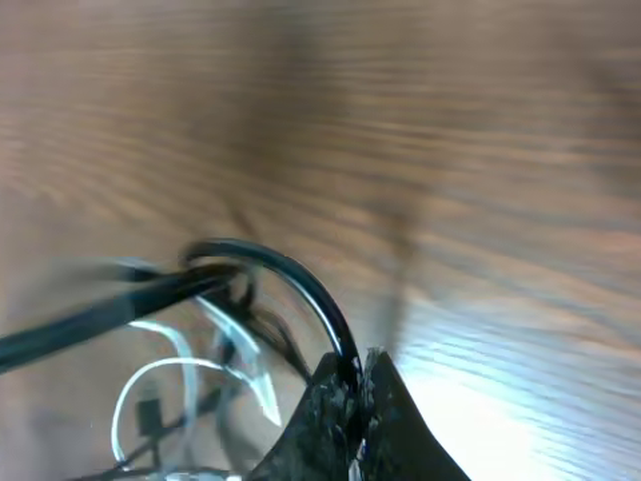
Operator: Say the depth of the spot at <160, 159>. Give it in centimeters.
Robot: About 33.7 cm
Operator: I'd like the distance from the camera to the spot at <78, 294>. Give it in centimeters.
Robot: About 39.8 cm
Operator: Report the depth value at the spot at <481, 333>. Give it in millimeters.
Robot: About 204 mm
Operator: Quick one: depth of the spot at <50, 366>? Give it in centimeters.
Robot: About 42.3 cm
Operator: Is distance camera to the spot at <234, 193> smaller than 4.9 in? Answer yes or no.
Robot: No
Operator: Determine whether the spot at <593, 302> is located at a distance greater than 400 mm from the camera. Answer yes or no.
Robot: No
